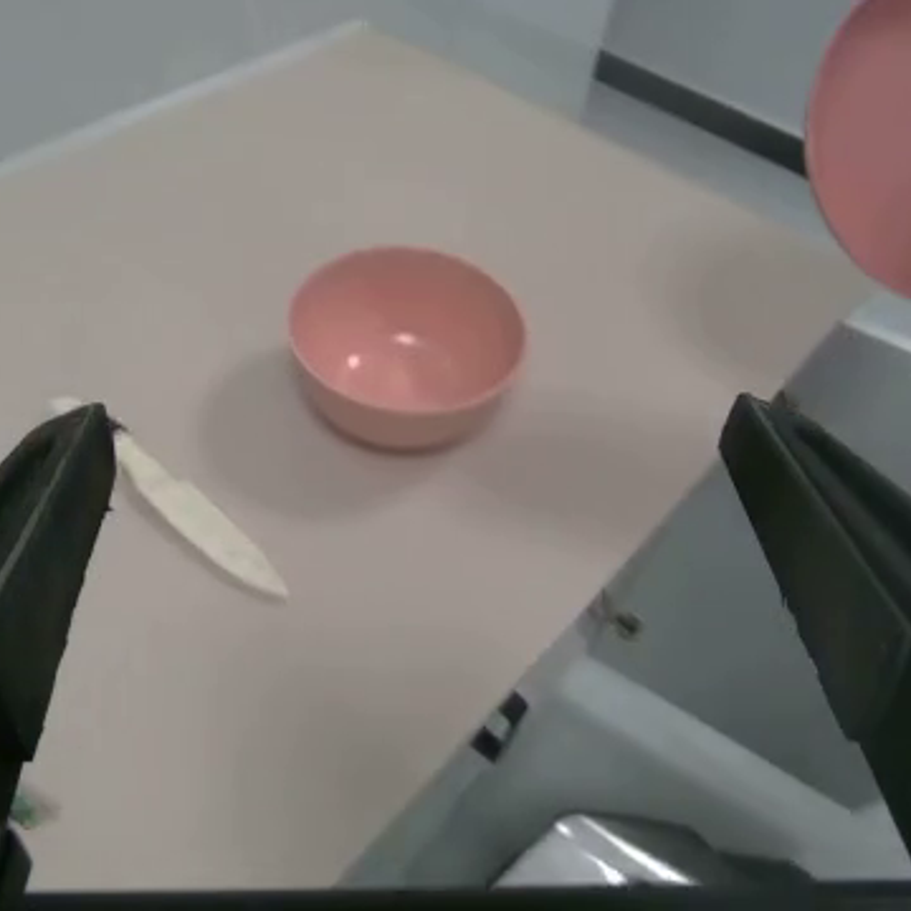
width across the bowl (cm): 14.1
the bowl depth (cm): 57.1
